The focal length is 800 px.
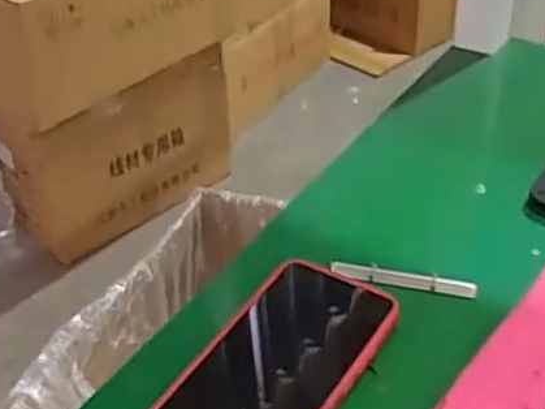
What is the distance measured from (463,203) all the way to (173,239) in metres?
0.649

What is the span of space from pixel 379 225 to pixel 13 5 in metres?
0.833

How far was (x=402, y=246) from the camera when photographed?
1.797 ft

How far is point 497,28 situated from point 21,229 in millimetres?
1356

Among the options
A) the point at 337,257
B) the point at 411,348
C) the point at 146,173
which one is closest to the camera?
the point at 411,348

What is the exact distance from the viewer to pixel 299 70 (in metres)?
2.308

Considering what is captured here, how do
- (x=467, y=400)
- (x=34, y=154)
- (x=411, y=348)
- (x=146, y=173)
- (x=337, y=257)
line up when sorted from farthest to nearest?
(x=146, y=173)
(x=34, y=154)
(x=337, y=257)
(x=411, y=348)
(x=467, y=400)

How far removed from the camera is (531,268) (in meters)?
0.522

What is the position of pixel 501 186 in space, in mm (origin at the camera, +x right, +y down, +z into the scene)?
(162, -13, 583)

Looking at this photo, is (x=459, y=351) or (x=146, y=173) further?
(x=146, y=173)

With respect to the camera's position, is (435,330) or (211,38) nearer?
(435,330)

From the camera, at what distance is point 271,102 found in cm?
224.0

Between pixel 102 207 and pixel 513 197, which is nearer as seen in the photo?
pixel 513 197

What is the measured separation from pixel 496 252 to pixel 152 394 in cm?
24.6

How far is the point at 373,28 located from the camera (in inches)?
101.79

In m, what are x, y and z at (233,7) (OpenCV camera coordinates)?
(-0.083, -0.418, 1.668)

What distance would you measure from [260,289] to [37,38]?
0.892 metres

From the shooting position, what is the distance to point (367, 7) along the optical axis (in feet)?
8.317

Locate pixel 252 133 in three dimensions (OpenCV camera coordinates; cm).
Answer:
(-5.5, -19.6, 219.4)

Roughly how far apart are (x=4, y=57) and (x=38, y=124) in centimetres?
15.6

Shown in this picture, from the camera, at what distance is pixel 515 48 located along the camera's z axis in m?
0.758

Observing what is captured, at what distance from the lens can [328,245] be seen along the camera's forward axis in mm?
542

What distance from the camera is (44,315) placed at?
5.341 ft
